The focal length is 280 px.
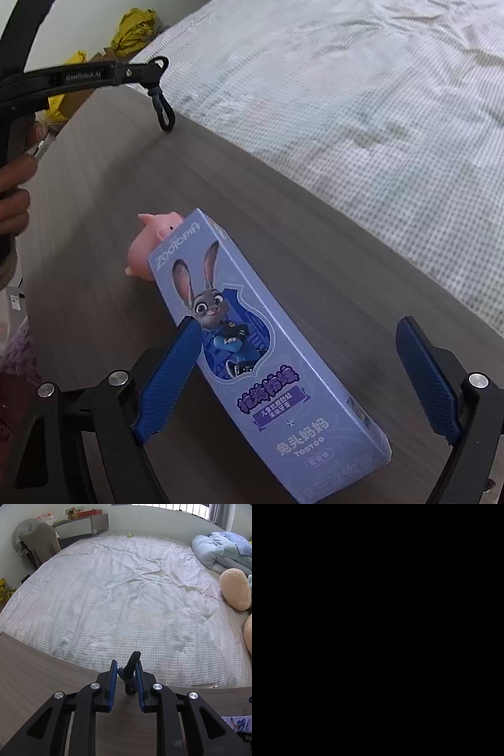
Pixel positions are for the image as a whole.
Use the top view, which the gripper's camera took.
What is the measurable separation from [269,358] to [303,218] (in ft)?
0.270

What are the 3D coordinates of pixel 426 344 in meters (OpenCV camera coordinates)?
(0.058, 0.032, 0.078)

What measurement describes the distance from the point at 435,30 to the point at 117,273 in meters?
0.584

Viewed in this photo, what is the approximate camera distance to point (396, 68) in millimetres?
292

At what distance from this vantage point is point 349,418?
0.283ft

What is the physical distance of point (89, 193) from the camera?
27.9 cm

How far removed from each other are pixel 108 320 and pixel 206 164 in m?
0.143

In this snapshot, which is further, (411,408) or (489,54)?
(489,54)

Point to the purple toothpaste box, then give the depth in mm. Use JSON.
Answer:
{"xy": [265, 361], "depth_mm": 107}

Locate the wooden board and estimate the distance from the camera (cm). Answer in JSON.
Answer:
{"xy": [297, 215], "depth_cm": 15.9}

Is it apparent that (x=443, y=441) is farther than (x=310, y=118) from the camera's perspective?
No

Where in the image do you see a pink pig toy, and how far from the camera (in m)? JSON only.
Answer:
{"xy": [150, 242], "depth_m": 0.164}

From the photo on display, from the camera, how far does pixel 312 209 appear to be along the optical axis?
0.157m

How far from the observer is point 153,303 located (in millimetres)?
183

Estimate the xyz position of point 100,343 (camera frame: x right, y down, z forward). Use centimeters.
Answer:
(-12.5, 7.1, 19.4)

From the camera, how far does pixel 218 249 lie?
135 mm

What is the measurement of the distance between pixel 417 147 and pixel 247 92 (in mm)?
265

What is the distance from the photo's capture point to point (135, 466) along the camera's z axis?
0.147ft

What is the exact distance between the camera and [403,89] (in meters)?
0.275

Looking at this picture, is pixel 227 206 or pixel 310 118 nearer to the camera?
pixel 227 206
